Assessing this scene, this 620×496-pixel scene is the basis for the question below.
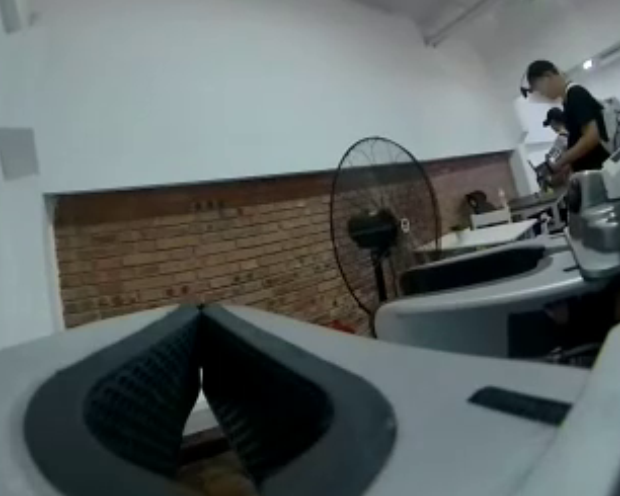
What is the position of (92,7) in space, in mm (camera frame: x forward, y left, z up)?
(995, 1103, 1276)

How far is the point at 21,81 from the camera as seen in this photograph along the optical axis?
2.269 ft

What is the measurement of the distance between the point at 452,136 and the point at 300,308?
251.6 centimetres

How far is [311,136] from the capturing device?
6.206 ft

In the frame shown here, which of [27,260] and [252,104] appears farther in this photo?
[252,104]

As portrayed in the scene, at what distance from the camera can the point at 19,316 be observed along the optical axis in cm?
84.2

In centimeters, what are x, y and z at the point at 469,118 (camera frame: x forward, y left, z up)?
(361.3, -204.2, 144.1)

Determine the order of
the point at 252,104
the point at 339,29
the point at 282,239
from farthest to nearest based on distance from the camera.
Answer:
the point at 339,29 > the point at 282,239 > the point at 252,104

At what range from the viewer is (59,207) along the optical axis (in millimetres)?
1084

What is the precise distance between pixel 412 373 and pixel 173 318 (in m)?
0.072

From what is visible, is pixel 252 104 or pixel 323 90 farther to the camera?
pixel 323 90

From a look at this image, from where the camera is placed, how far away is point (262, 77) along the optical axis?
1.685 m

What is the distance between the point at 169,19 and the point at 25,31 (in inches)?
34.28

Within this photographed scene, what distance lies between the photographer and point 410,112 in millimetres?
2712

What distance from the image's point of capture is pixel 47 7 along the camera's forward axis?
0.833 metres

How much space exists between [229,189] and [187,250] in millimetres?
427

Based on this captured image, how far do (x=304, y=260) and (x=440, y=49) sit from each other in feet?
11.564

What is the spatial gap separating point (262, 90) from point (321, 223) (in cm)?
93.9

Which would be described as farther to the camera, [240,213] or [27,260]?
[240,213]

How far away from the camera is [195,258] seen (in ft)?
4.986

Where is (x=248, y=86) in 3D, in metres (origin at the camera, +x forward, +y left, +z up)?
(1.616, 0.323, 0.951)

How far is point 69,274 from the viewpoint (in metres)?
1.122

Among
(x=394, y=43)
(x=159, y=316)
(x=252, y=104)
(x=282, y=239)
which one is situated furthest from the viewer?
(x=394, y=43)
